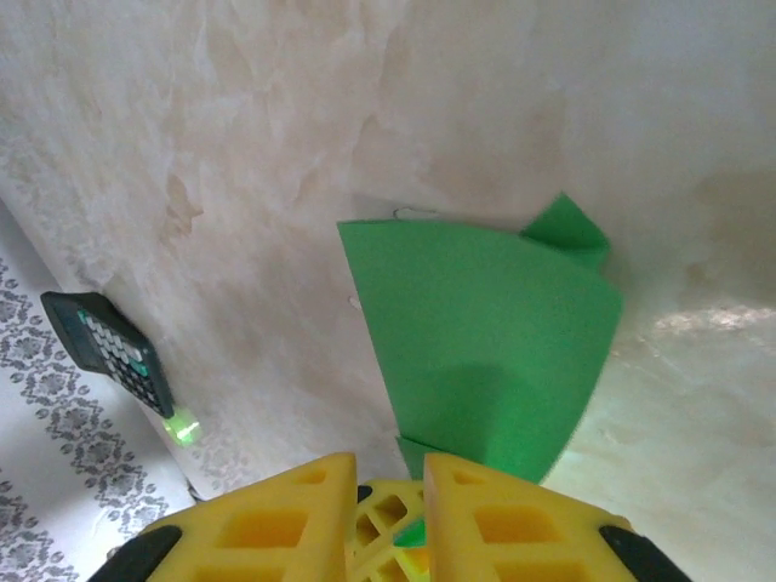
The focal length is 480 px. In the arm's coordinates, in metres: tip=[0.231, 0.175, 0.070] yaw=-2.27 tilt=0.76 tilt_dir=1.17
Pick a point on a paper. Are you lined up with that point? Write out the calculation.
Paper: at (485, 341)
Where the gripper would land if it went straight down: (536, 330)
Gap right in the picture ~ -0.013 m
Gap up in the picture ~ -0.012 m
Picture right, in the arm's axes = (cos(yaw), sin(yaw)) = (cos(-2.27), sin(-2.27)) = (-0.644, -0.765)
Picture up, in the arm's axes = (-sin(yaw), cos(yaw)) = (0.765, -0.644)
Move = gap right * picture right + gap up * picture up = -0.013 * (-0.644, -0.765) + (-0.012) * (0.765, -0.644) = (-0.001, 0.018) m
Target = tip + move = (0.231, 0.175) + (-0.001, 0.018) = (0.230, 0.193) m
Distance to move = sqrt((-0.001)**2 + 0.018**2) = 0.018 m
Lined up (within 0.02 m)? 0.018 < 0.02, so yes
